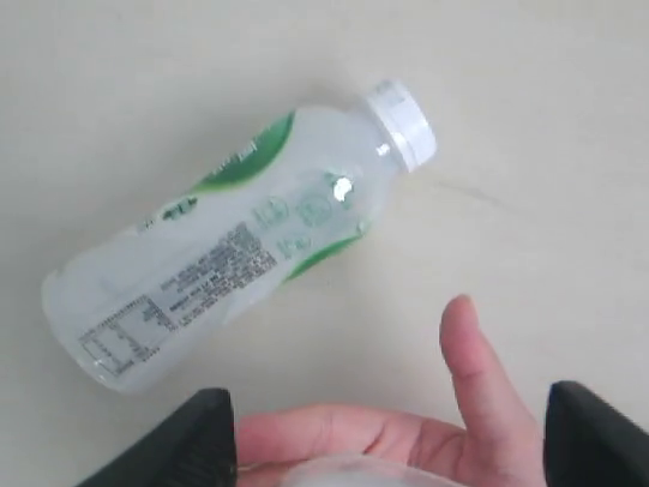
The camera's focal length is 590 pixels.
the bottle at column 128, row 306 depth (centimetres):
23.9
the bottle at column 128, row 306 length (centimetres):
17.5
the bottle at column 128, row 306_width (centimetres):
5.5
